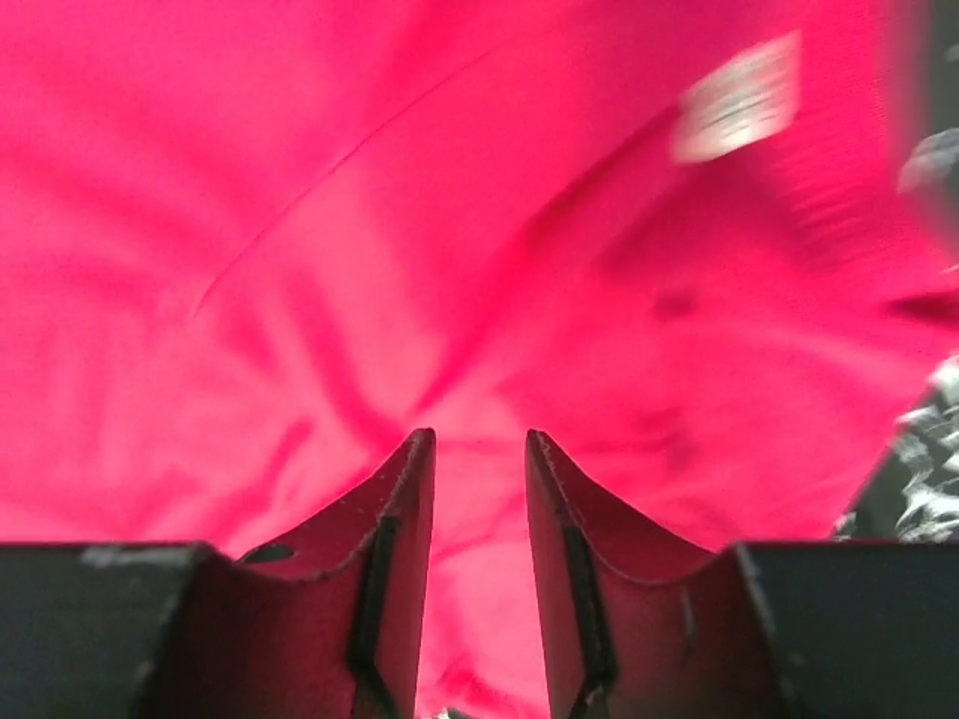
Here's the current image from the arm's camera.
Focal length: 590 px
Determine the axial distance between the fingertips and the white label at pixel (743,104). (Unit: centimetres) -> I'd say 7.1 centimetres.
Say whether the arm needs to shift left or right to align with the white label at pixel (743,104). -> The white label at pixel (743,104)? right.
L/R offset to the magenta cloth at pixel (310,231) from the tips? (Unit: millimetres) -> Looks like 55 millimetres left.
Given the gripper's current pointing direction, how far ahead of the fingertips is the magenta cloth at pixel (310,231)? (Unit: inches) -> 3.0 inches forward.
